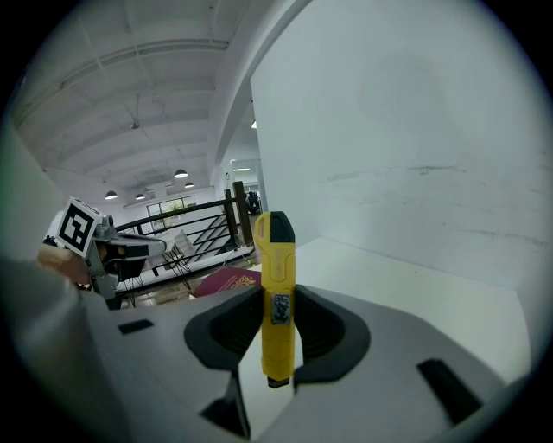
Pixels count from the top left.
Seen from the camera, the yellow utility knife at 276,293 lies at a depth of 10 cm.
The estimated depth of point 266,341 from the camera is 9 cm.
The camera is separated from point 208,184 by 519 cm.
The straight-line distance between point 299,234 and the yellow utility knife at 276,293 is 72 cm.
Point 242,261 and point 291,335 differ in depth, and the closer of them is point 291,335.
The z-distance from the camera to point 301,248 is 57 cm.
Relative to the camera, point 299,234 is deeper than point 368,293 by 55 cm.
